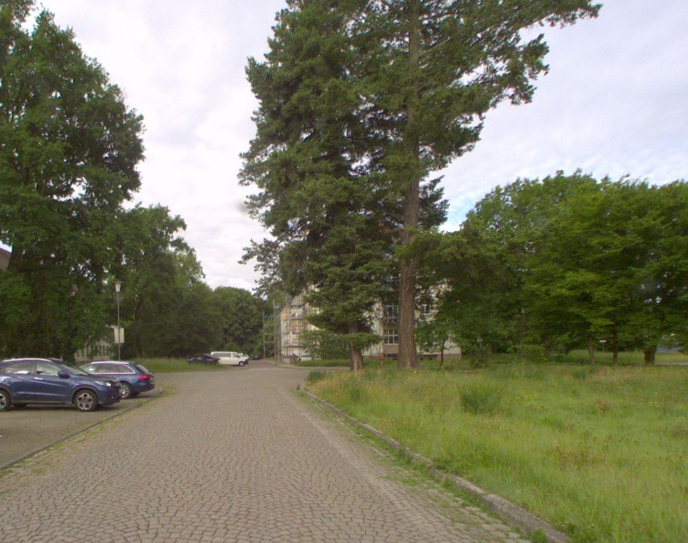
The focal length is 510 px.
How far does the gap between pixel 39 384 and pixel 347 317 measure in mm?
16123

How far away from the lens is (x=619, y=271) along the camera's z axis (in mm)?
34962

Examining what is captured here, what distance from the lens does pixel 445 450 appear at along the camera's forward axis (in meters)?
7.33

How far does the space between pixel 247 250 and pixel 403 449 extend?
82.9 feet

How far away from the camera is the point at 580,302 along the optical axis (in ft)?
119

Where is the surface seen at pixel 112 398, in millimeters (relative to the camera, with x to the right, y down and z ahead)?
(-6868, 3648, 13954)

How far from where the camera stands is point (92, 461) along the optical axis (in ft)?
22.0

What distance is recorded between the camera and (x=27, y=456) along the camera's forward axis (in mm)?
7242

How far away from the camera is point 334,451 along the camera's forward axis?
27.4ft

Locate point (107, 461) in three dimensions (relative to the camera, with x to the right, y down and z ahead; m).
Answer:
(-3.40, 2.66, 6.63)

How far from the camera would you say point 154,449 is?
7.56 meters

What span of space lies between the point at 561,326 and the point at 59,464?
3683 cm

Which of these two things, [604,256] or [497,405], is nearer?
[497,405]

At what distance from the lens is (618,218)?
3435 cm

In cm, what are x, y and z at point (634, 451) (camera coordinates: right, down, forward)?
(382, 247, 771)

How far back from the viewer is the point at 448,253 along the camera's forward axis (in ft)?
70.1

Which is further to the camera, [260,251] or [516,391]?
[260,251]

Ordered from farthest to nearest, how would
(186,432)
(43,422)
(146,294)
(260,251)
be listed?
(146,294)
(260,251)
(43,422)
(186,432)

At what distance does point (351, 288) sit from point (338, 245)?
2.28 meters

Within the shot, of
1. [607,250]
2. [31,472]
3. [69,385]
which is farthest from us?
[607,250]

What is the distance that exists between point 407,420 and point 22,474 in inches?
278

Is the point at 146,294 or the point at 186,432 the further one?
the point at 146,294

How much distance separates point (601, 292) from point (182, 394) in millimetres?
24308
